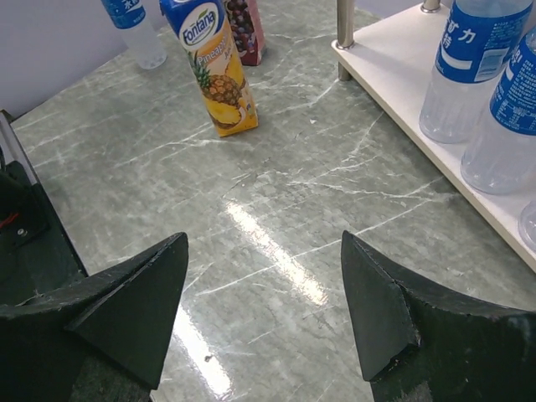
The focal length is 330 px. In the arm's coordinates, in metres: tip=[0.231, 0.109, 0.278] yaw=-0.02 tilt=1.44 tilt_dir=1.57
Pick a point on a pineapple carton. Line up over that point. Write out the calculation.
Pineapple carton: pixel (199, 24)
Where the gripper would land: (313, 340)
Error right in the picture ~ -0.103 m
Error up in the picture ~ 0.329 m
Picture right, in the arm's axes = (cos(yaw), sin(yaw)) = (cos(-0.02), sin(-0.02)) = (1.000, -0.020)
Picture up, in the arm's axes = (-sin(yaw), cos(yaw)) = (0.020, 1.000)
Move = error right * picture right + error up * picture up = -0.103 * (1.000, -0.020) + 0.329 * (0.020, 1.000) = (-0.096, 0.331) m
New position = tip + move = (0.231, 0.109) + (-0.096, 0.331) = (0.135, 0.440) m
Length of the move = sqrt((-0.096)**2 + 0.331**2) = 0.345 m
Lined up before the move (within 0.02 m)? 0.345 >= 0.02, so no
